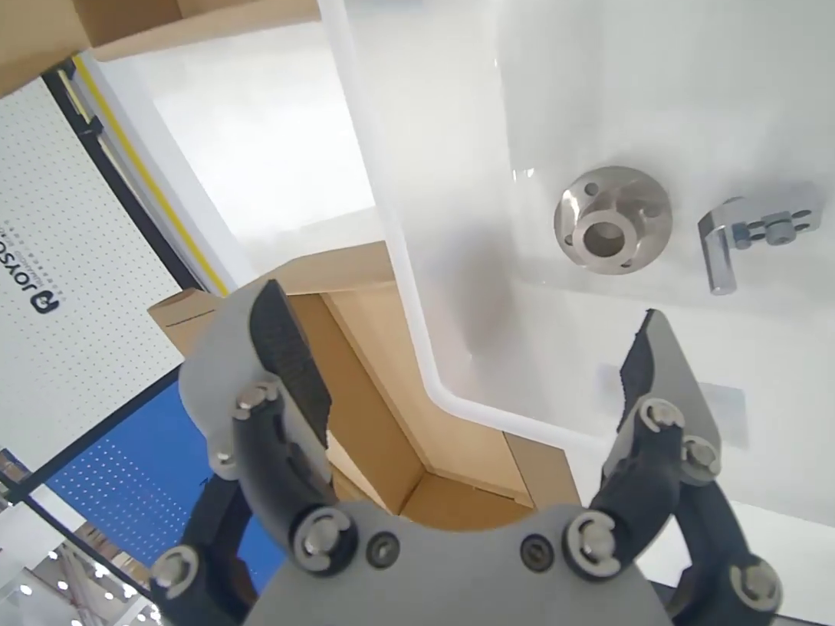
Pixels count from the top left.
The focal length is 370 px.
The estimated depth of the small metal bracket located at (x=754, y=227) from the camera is 14.4 cm.
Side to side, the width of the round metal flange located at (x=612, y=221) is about 5.4 cm.
